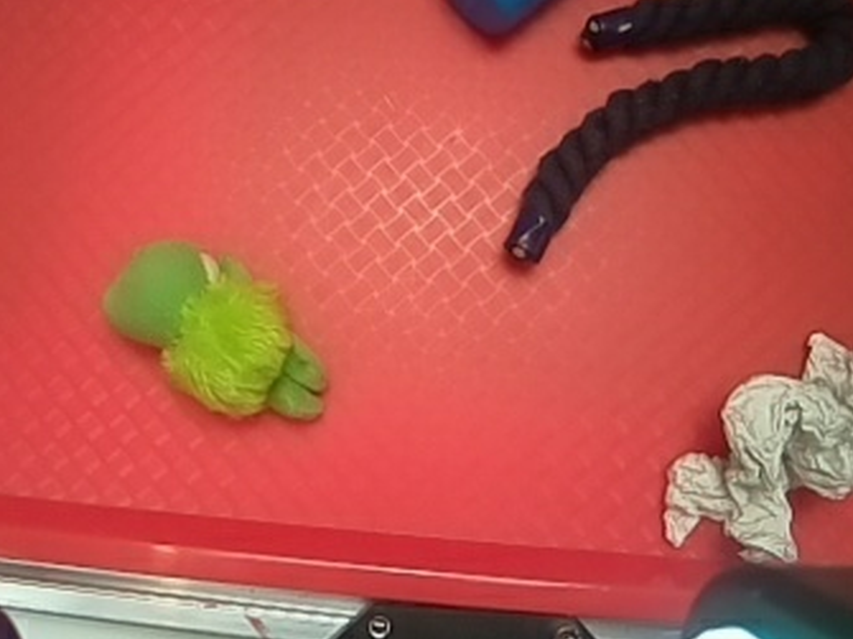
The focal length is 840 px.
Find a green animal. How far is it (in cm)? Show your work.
Pixel: (217, 322)
Endpoints: (125, 269), (322, 401)
Span in the image = sqrt((322 - 125)^2 + (401 - 269)^2) = 237 px
Real span ≈ 7.6 cm
Distance from the camera = focal length * real span / span in the image = 840 * 7.6 / 237 = 26.9 cm
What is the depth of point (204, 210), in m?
0.29
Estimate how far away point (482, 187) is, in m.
0.29
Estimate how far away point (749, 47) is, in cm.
28.9
